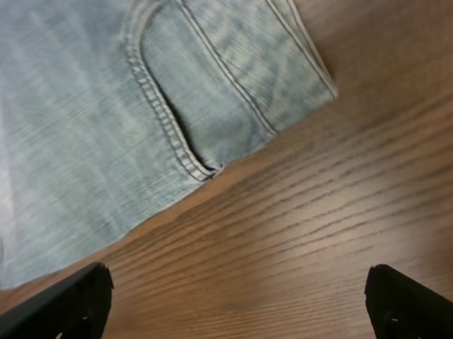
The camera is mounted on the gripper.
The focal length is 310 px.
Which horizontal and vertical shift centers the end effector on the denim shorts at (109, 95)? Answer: I'd say 85 millimeters left and 31 millimeters up.
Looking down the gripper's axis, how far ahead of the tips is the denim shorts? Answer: Estimated 130 millimeters.
